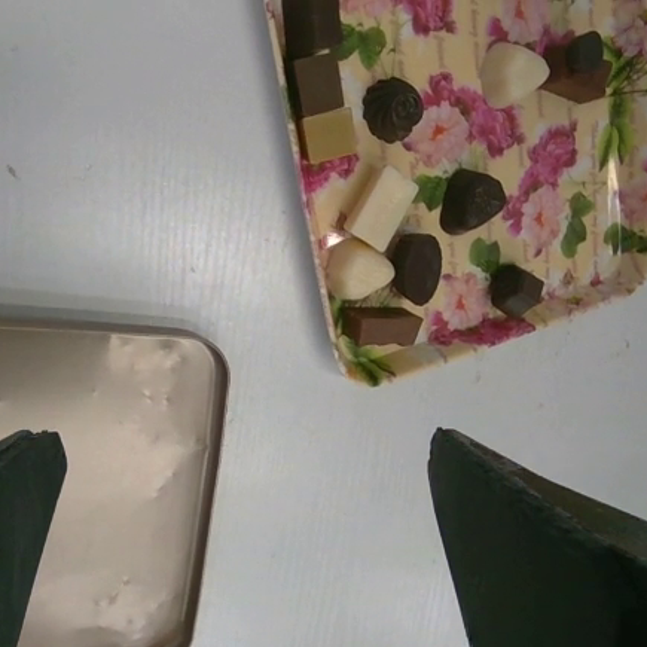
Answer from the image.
estimated width of the dark chocolate seen at x=393, y=98: 27 mm
estimated 3D distance, the small square seen at x=327, y=131 to the dark chocolate seen at x=393, y=98: 36 mm
